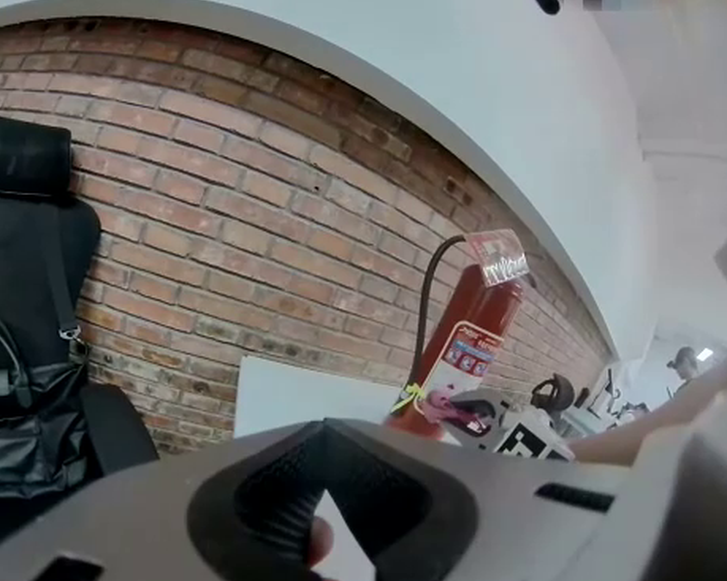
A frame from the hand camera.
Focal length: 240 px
Query: Depth comparison between the spot at <276, 168> and the spot at <456, 428>: which is farther? Answer in a sentence.
Result: Of the spot at <276, 168> and the spot at <456, 428>, the one farther from the camera is the spot at <276, 168>.
Query: Depth difference? the spot at <353, 114> vs. the brick wall near <213, 211>. Answer in a sentence.
Result: The front-to-back separation from the brick wall near <213, 211> back to the spot at <353, 114> is 68mm.
Query: Compare the depth of the spot at <504, 434> and the spot at <137, 244>; which is closer to the camera? Answer in a sentence.
Result: Depth-wise, of the spot at <504, 434> and the spot at <137, 244>, the nearer is the spot at <504, 434>.
Query: Based on this photo, what's the distance between the brick wall near <213, 211> and the spot at <504, 434>? Answer in a sentence.
Result: From the brick wall near <213, 211> to the spot at <504, 434> it is 644mm.
